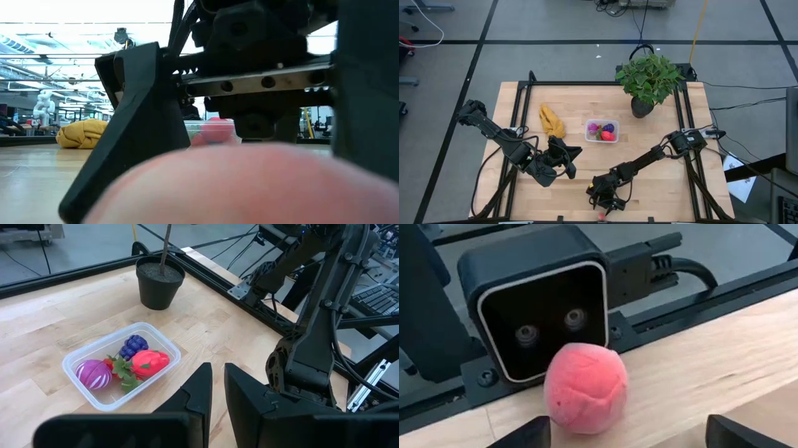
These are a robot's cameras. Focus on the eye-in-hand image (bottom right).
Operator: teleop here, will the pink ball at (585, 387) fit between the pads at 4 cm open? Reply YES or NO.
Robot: YES.
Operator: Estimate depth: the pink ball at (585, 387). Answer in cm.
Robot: About 10 cm.
